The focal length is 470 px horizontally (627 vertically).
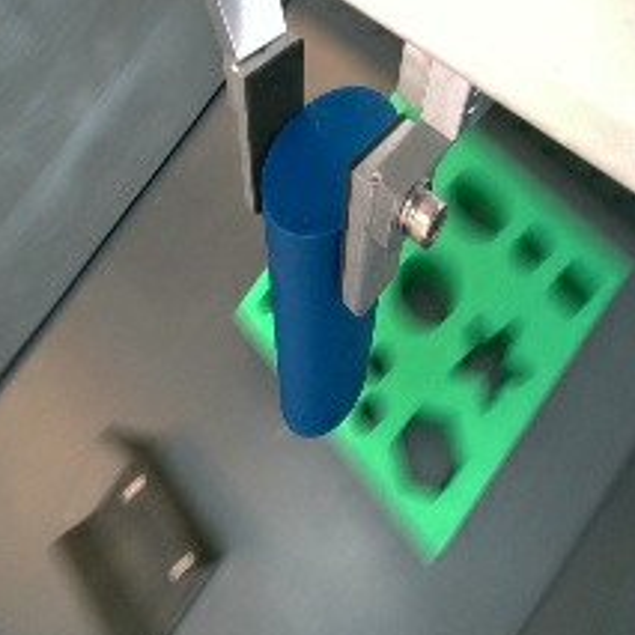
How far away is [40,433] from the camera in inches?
19.00

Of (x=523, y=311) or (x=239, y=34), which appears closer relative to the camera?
(x=239, y=34)

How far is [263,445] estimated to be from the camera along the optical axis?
44.4 cm

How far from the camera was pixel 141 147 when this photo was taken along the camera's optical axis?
512 mm

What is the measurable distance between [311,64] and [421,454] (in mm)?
340

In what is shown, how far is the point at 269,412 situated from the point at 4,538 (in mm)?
298

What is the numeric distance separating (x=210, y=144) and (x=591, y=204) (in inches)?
15.43

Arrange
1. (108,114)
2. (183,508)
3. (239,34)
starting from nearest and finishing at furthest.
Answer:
(239,34)
(183,508)
(108,114)

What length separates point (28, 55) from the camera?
0.46m

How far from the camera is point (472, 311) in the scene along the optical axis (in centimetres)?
39.0

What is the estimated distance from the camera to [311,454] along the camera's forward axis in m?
0.43

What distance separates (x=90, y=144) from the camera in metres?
0.49

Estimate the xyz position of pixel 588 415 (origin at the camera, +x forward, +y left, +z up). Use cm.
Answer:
(40.6, -23.2, -6.3)

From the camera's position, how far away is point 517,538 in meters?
0.39

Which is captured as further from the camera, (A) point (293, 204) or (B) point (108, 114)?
(B) point (108, 114)

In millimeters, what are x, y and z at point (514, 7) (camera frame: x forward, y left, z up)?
(67, -28, 33)

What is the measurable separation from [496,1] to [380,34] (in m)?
0.50

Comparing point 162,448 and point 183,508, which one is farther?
point 162,448

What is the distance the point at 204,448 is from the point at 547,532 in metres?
0.31

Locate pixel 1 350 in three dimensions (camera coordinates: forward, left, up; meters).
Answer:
(0.493, 0.349, -0.027)

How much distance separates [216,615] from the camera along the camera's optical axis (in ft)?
1.37

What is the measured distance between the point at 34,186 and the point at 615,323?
1.893ft

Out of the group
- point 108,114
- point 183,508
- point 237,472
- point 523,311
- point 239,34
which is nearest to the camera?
point 239,34
